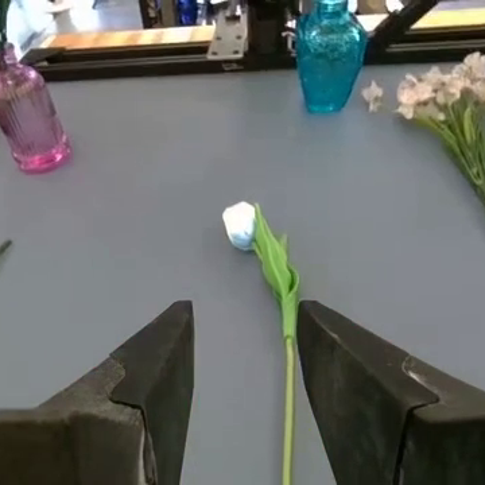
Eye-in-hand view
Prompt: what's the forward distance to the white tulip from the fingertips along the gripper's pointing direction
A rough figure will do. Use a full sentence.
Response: The forward distance from the fingertips along the tool axis to the white tulip is 0.25 m.

